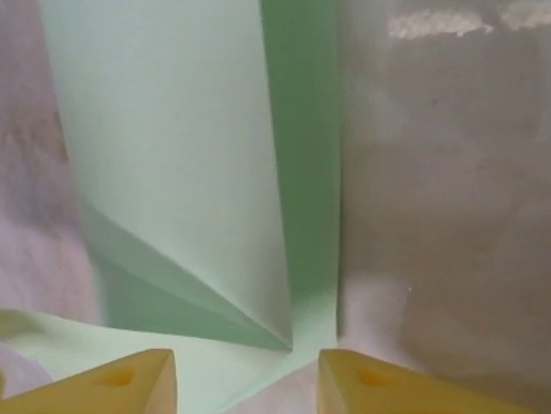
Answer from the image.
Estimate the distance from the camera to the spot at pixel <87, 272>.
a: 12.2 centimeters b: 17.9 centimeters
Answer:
b
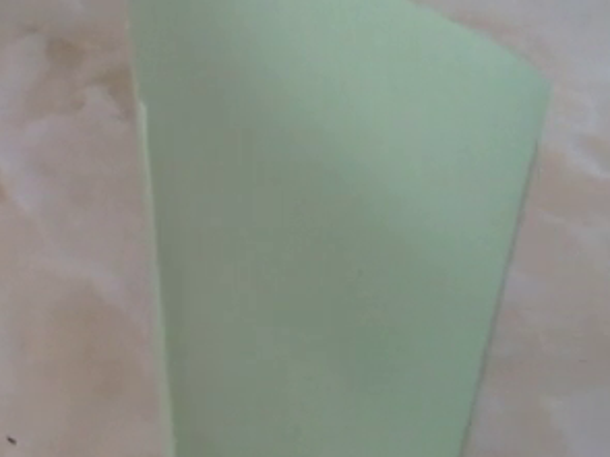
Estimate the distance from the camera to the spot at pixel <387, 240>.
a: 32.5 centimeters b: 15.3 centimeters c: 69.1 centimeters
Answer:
b
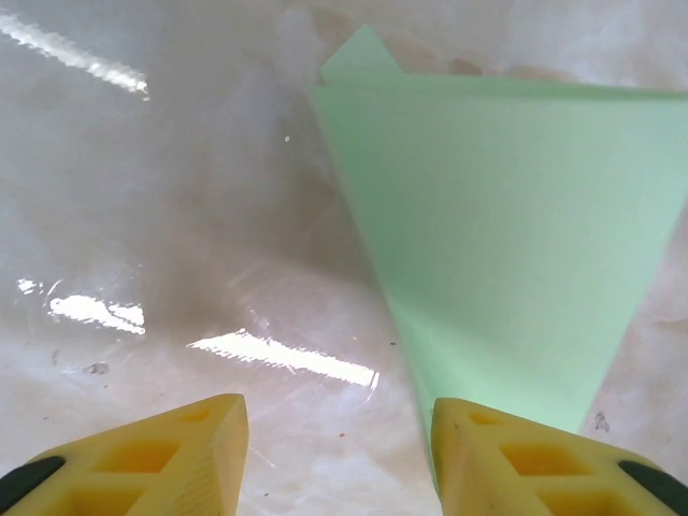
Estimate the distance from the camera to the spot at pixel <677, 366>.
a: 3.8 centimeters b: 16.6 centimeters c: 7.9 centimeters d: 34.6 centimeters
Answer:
b
